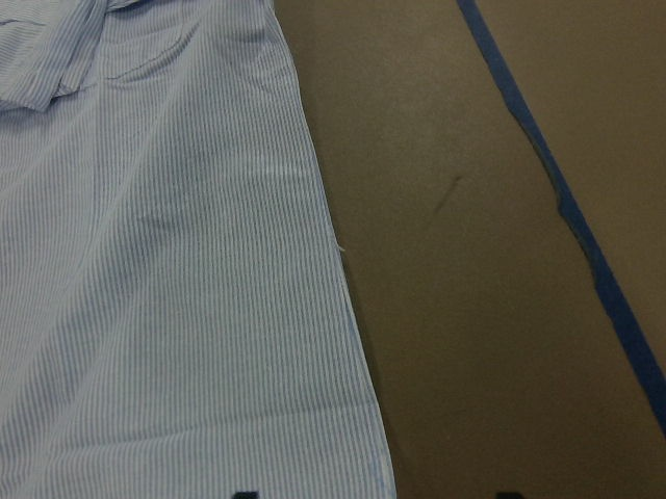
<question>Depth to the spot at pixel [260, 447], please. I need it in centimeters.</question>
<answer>21.8</answer>
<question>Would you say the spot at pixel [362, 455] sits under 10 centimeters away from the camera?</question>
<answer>No</answer>
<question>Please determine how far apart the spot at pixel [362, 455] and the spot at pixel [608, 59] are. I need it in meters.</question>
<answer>0.240</answer>
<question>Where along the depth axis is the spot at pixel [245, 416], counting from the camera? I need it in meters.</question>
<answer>0.225</answer>
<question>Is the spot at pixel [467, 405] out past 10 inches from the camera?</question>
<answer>No</answer>
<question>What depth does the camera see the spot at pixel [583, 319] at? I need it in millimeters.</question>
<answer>212</answer>
